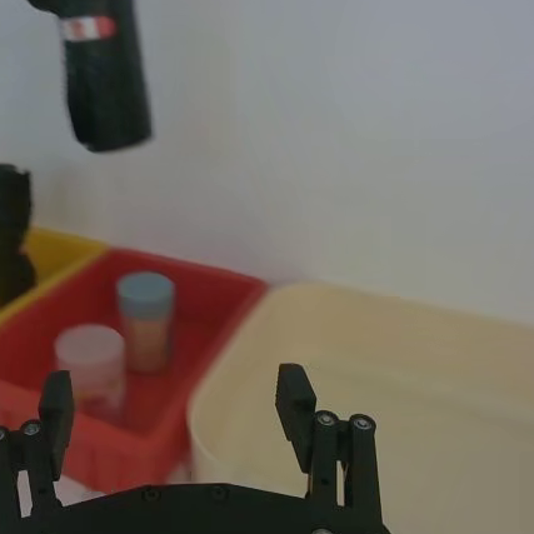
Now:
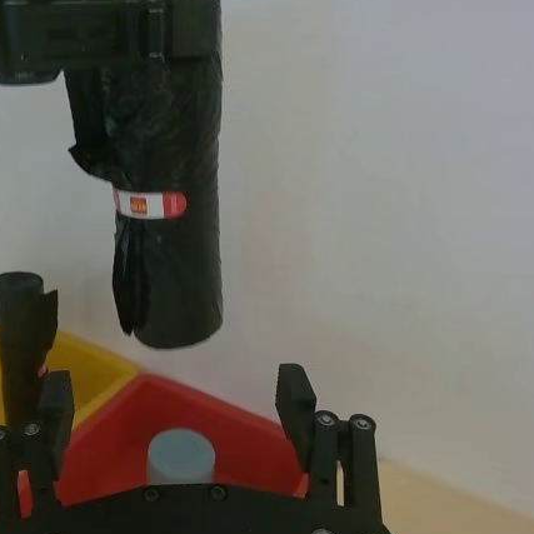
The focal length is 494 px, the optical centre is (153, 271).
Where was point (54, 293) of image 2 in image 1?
[27, 175]
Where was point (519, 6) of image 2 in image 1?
out of view
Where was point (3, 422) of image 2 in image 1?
out of view
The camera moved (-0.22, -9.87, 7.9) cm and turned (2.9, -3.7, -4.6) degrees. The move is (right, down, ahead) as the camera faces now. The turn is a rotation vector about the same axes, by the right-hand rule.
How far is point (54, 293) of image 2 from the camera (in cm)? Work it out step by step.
Match in image 1: (27, 175)
Lens distortion: small
With the camera's turn undone = (27, 175) rotated by (-2.9, 3.7, 4.6) degrees = (68, 194)
Disparity in y = 194 - 293 = -99 px
Pixels from centre = 194 - 271 = -77 px
Depth = (focal length * move down - pixels from centre * move ahead) / disparity = (494 * (-9.87) - (-77) * 7.9) / (-99) = (-4875.78 - (-608.3)) / (-99) = -4267.48 / (-99) = 43.1 cm
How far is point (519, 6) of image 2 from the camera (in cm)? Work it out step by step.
Match in image 1: out of view, so can't triangulate
Depth by eye ≈ 26.4 cm
